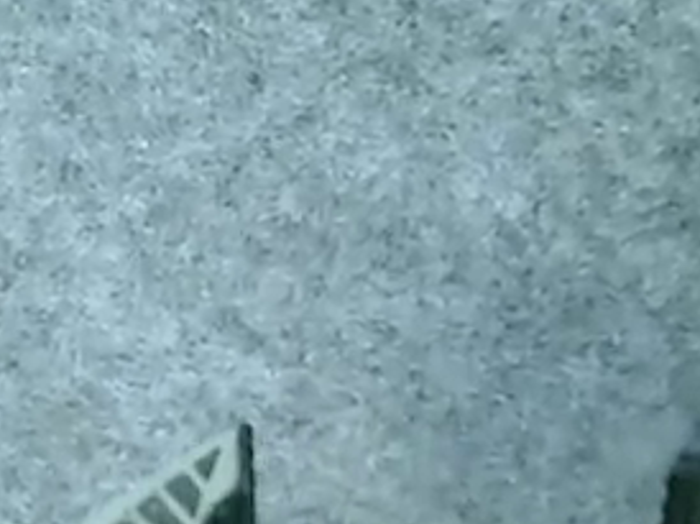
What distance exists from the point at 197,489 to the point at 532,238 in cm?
7.0

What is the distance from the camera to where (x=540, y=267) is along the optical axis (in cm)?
16.5

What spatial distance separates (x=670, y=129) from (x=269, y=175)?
57 mm

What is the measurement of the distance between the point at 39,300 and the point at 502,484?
0.074m

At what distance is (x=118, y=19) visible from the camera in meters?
0.167

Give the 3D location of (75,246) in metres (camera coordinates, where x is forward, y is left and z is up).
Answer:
(0.170, 0.041, 0.002)

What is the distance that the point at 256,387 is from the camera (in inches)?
6.69

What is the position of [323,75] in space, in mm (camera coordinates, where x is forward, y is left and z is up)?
(165, 4, 27)

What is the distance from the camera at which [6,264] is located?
0.171 metres

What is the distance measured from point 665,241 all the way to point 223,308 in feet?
0.211

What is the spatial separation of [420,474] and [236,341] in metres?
0.033

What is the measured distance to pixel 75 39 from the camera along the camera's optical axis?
16.7 cm

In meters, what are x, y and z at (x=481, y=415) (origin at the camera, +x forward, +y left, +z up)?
(0.168, -0.019, -0.022)

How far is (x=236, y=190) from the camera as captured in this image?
0.168 metres

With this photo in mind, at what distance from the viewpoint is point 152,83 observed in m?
0.167

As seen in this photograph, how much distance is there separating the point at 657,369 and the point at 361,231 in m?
0.047

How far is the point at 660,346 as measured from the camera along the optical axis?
0.542 ft

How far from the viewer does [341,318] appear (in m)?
0.168
